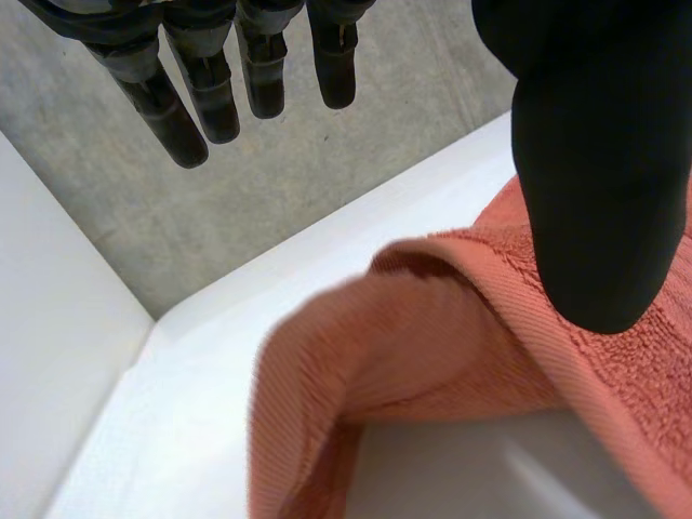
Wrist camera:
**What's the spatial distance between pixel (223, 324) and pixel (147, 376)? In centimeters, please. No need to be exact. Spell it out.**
Nine centimetres.

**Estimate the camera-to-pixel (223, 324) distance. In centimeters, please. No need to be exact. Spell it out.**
Forty-five centimetres.

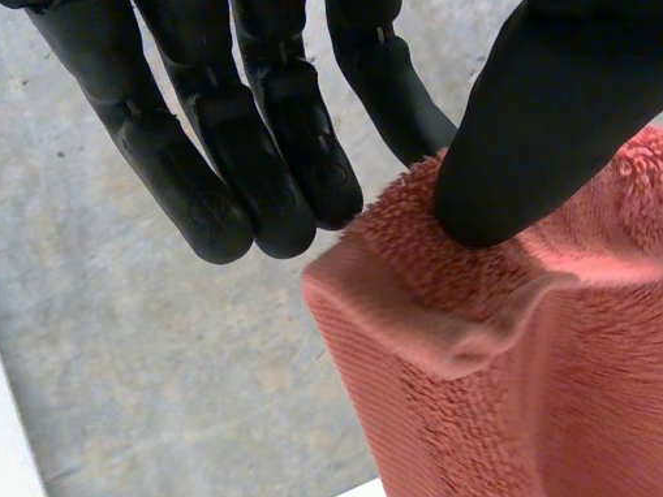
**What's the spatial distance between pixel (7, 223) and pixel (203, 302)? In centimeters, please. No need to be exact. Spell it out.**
Twenty-three centimetres.

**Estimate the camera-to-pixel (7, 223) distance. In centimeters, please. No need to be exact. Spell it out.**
Fifty-six centimetres.

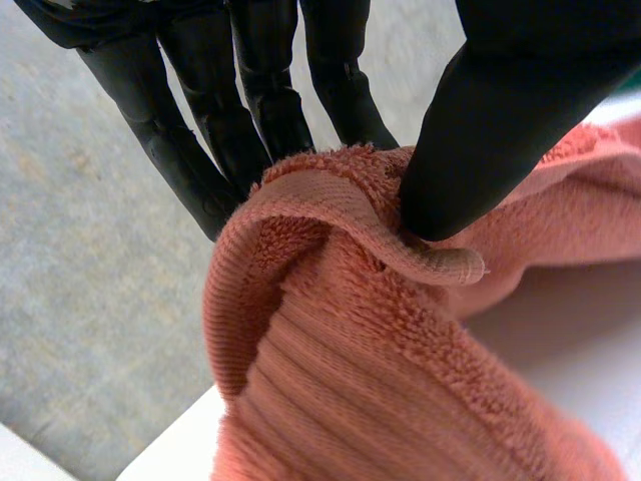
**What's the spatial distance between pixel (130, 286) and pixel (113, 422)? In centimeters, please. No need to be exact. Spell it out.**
Twenty-two centimetres.

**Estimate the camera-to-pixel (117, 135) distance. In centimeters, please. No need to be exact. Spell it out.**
Fifty-nine centimetres.

